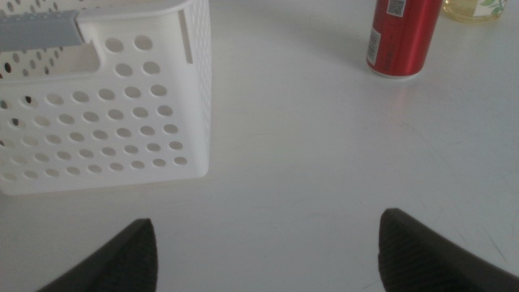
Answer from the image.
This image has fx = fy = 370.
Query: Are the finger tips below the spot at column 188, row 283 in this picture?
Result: no
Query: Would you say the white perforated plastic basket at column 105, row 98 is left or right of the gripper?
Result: left
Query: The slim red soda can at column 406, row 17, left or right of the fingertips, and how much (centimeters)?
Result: right by 12.6 cm
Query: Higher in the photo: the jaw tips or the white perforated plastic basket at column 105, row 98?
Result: the white perforated plastic basket at column 105, row 98
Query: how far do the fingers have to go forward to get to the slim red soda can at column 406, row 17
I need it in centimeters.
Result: 24.3 cm
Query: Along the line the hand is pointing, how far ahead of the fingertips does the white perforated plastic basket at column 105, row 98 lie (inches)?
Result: 5.0 in
